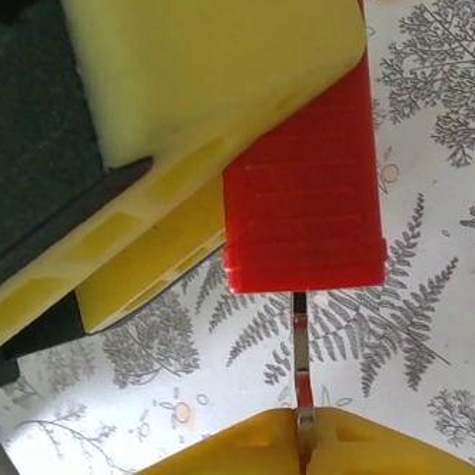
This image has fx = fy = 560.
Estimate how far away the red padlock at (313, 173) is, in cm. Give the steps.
Actual size ≈ 1.9 cm
Edge pixels: (223, 182), (377, 168)
Size in the image = √((377 - 223)² + (182 - 168)²) = 155 px
Depth = focal length · actual size / size in the image = 560 · 1.9 / 155 = 6.9 cm
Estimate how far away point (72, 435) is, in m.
0.295
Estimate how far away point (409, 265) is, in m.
0.210
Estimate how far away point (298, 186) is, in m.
0.068
